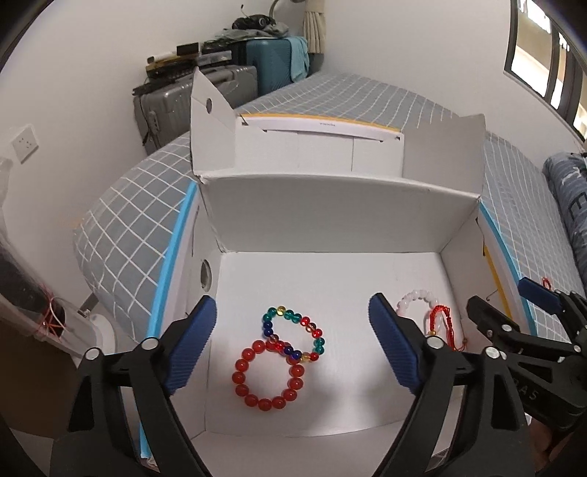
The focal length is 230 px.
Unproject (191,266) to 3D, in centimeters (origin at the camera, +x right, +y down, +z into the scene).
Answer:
(-8.6, 2.2, 17.7)

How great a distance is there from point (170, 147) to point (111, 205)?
0.206 m

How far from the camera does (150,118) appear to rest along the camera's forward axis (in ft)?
1.792

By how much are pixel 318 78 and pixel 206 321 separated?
116.1cm

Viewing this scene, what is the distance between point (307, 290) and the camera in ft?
0.856

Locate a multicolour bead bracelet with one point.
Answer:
[294,335]

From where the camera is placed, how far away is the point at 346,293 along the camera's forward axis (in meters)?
0.260

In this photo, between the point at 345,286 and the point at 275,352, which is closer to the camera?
the point at 275,352

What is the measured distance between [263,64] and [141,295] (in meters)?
0.933

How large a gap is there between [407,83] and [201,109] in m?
1.167

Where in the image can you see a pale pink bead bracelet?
[416, 298]

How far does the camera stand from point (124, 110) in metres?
0.541

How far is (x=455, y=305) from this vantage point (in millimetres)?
250

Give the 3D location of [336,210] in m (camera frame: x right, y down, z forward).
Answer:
(0.046, -0.032, 0.233)

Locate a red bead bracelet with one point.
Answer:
[269,375]

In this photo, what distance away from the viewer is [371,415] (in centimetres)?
17.3

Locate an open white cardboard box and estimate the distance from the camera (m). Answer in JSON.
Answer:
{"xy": [330, 228], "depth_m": 0.255}

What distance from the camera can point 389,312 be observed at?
8.6 centimetres

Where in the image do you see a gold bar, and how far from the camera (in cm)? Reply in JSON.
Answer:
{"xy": [442, 327], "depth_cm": 23.2}

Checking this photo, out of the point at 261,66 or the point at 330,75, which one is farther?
the point at 330,75

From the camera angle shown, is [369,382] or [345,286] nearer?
[369,382]

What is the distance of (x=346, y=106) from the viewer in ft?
2.356
